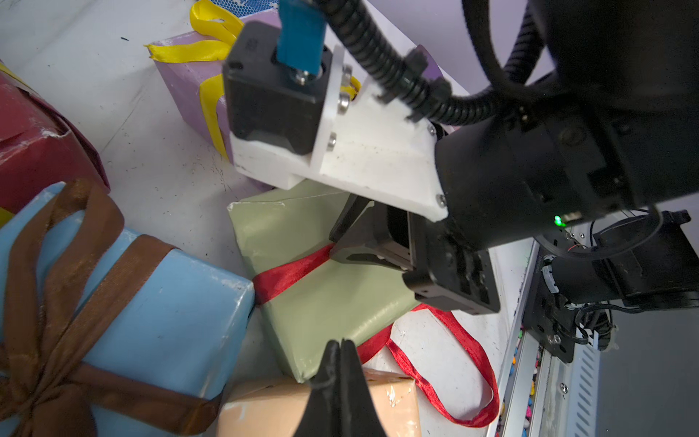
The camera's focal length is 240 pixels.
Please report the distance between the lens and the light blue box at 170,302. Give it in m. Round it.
I'd estimate 0.14 m.
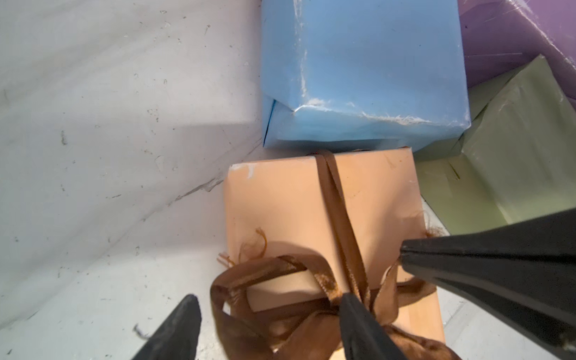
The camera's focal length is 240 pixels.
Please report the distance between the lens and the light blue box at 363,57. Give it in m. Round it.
I'd estimate 0.15 m.
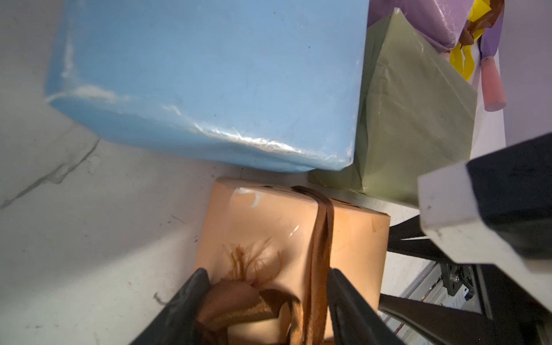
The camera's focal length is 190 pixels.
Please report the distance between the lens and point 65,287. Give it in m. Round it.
I'd estimate 0.11 m.
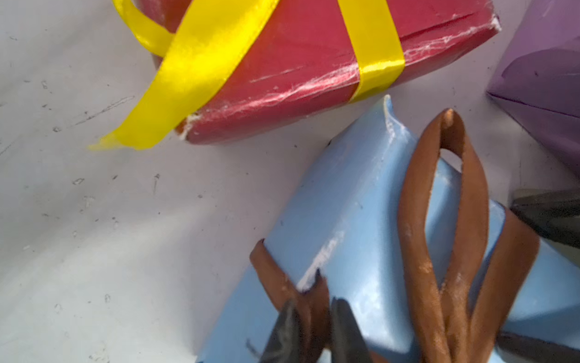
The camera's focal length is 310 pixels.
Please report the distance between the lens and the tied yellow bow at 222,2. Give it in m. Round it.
I'd estimate 0.08 m.
